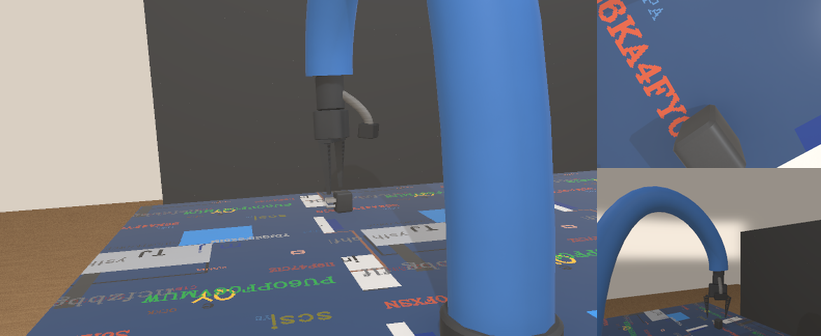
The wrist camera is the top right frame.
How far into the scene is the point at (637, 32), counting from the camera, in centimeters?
Estimated at 12.2 cm.
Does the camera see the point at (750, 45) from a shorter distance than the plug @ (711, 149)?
No.
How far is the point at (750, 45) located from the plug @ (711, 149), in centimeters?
Close to 6.1 cm.
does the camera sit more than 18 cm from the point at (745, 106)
No.
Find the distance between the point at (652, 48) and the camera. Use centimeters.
Looks like 12.3 cm.
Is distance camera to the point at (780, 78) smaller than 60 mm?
No.
